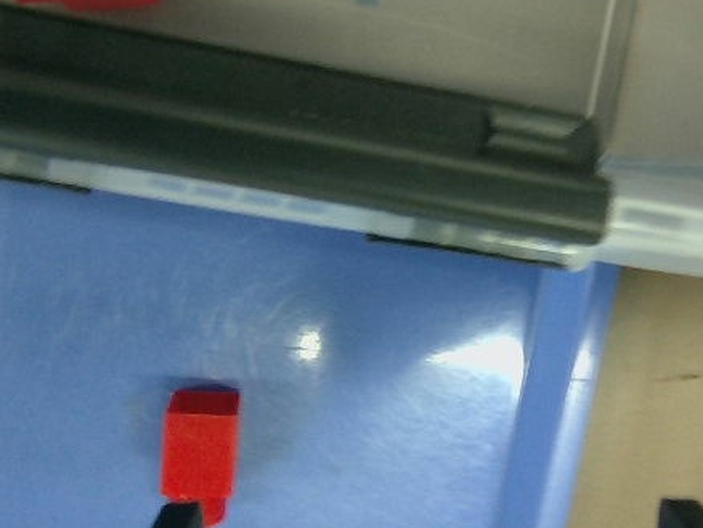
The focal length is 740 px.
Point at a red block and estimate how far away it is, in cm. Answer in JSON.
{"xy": [199, 448], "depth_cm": 32.2}
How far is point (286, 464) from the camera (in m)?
0.36
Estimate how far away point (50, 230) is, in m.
0.33
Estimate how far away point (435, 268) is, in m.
0.36
